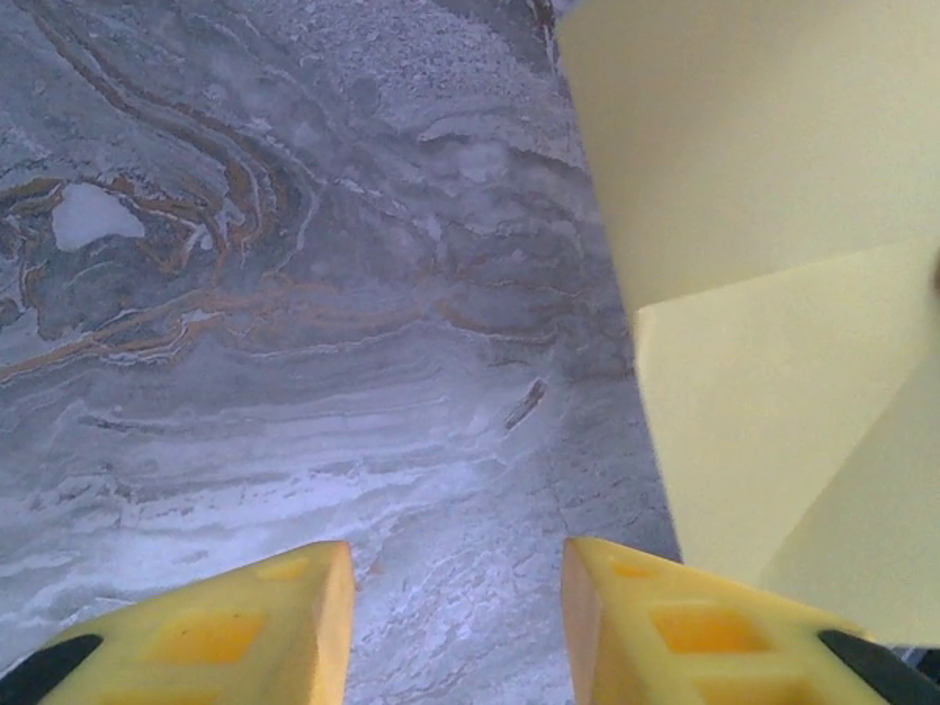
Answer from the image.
Question: In the wrist camera, up or down from the end effector centerline, how far is the paper at x=752, y=201? Give it in cm.
Answer: Up 3.7 cm

Question: Would a move to the left bring the gripper in line with the paper at x=752, y=201? True or false?
Answer: False

Question: Along the direction of approach, how far does the paper at x=752, y=201 lie ahead of the tips? Give it in cm.
Answer: Roughly 8.8 cm

